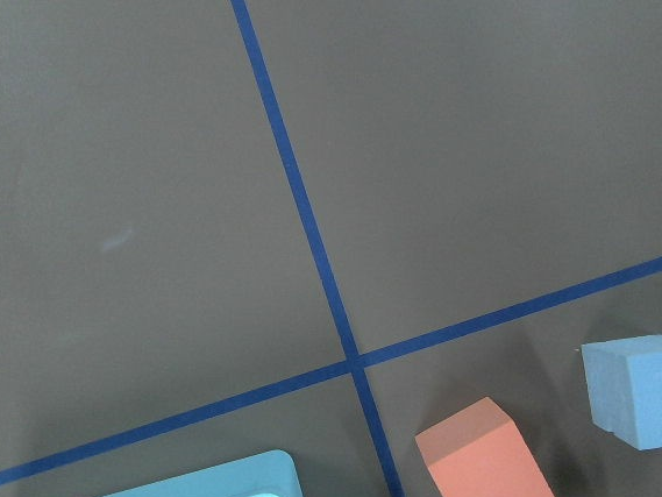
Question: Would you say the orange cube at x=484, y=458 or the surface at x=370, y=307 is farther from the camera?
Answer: The surface at x=370, y=307 is further.

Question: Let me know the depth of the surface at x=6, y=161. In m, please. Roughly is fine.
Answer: 0.40 meters or so.

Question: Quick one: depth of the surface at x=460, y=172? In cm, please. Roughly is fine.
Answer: Close to 40 centimeters.

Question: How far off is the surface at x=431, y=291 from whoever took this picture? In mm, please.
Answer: It's about 398 millimeters away.

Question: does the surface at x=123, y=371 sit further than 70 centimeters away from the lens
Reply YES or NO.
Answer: NO.

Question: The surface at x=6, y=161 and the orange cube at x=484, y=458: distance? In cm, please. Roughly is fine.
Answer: Straight line: 39 centimeters.

